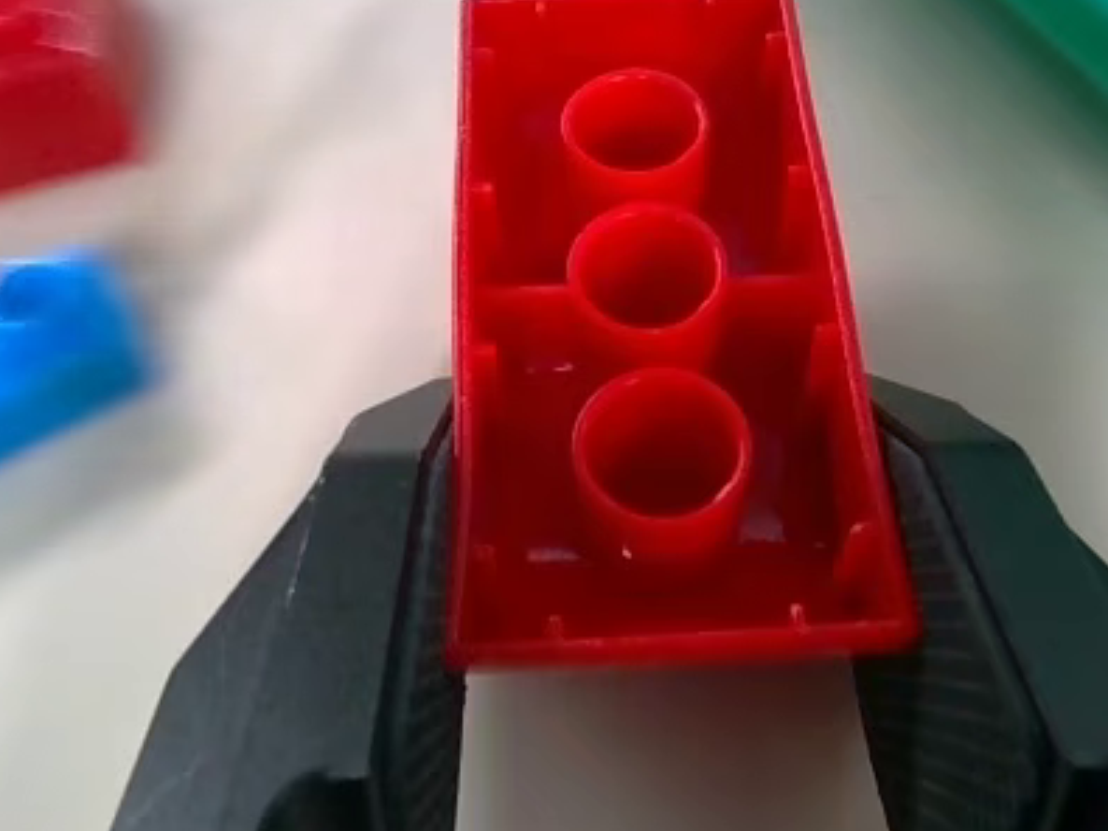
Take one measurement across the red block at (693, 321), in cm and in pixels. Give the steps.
Actual size ≈ 2.9 cm
Endpoints: (455, 326), (851, 319)
Size in the image = √((851 − 455)² + (326 − 319)²) = 396 px
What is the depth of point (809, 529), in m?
0.084
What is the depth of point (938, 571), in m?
0.068
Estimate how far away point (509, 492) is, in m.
0.085
